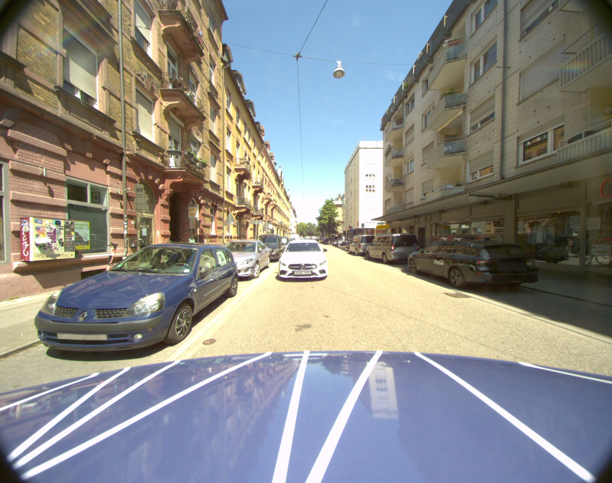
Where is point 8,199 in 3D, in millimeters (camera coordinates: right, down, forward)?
(-6627, -979, 4770)

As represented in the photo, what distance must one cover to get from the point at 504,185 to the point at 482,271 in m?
5.12

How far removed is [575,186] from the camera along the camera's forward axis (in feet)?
25.4

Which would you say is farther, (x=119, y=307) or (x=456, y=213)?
(x=456, y=213)

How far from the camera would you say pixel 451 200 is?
453 inches

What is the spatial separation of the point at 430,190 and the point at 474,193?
22.6 feet

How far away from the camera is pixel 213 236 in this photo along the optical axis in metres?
15.7

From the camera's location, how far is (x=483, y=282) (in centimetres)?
553

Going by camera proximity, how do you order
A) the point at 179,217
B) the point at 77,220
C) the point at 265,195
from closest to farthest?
the point at 77,220 < the point at 179,217 < the point at 265,195

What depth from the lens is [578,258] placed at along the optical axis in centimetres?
777

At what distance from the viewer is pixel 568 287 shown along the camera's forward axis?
667 cm

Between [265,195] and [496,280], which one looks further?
[265,195]

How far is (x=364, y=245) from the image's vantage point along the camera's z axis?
59.6 feet

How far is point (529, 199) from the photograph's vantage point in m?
9.42

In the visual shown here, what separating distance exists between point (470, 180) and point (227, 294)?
1410 cm

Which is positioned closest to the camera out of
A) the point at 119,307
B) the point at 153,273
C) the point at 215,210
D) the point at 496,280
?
the point at 119,307

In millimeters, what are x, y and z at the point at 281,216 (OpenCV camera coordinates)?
(-6754, -7170, 57077)

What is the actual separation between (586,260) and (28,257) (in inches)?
637

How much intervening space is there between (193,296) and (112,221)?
20.7 ft

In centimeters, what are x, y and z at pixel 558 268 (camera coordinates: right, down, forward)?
(973, 94, 832)

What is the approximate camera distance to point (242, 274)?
7212 millimetres

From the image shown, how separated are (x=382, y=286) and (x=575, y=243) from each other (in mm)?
7528
